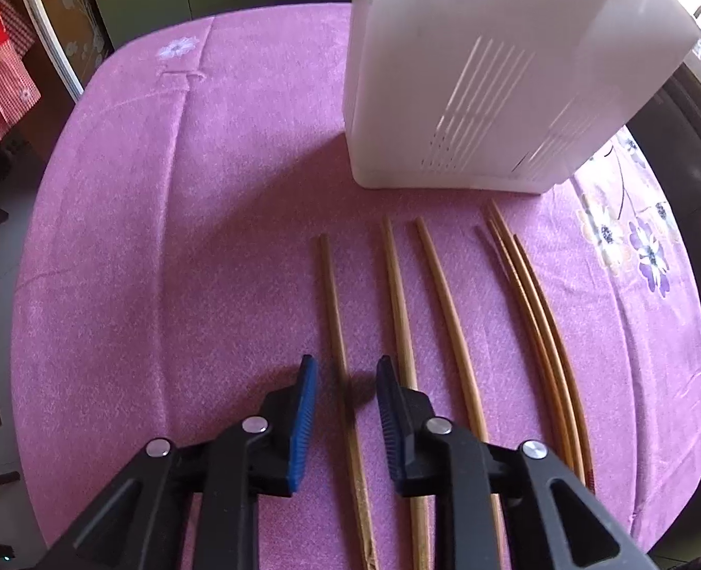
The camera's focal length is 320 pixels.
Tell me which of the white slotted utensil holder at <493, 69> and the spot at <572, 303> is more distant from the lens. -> Looks like the spot at <572, 303>.
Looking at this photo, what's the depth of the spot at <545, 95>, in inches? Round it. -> Depth: 4 in.
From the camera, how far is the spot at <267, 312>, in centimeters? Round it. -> Somewhere near 13 cm.
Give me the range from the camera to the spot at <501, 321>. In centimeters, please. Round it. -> 14 cm.
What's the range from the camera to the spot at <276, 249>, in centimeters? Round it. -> I'd estimate 14 cm.
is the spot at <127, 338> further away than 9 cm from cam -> yes
